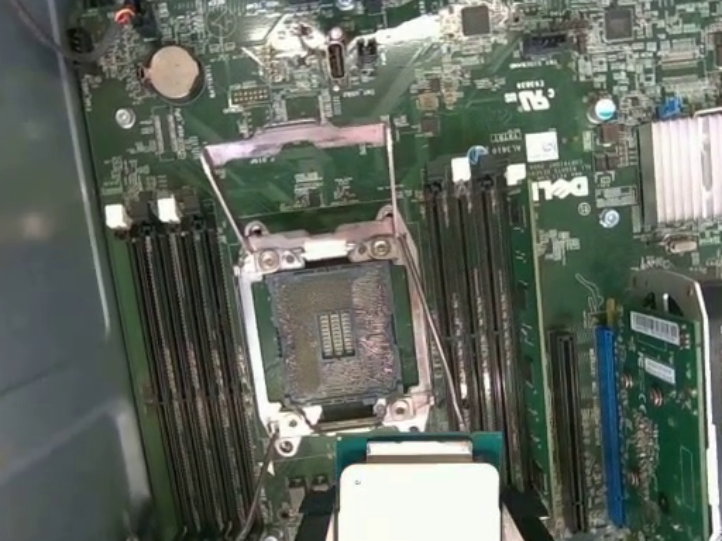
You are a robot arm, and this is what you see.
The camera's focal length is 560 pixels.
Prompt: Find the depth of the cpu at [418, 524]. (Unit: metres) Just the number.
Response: 0.137

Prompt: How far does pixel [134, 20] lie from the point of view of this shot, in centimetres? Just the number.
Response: 21.5

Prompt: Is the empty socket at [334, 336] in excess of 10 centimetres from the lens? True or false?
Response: True.

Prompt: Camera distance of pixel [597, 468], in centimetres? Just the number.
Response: 24.3

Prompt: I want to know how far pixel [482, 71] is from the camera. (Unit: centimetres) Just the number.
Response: 23.1

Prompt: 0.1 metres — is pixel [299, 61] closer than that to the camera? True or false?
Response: False.

